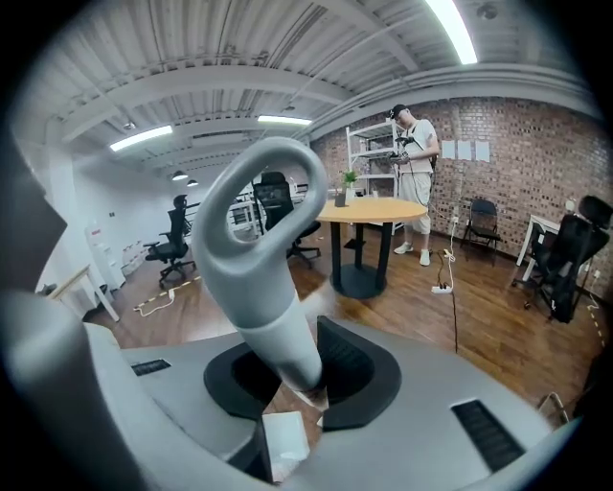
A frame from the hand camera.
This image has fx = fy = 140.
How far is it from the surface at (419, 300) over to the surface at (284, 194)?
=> 7.8 feet
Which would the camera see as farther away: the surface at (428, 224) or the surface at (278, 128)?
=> the surface at (278, 128)
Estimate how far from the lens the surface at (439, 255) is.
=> 6.5 feet
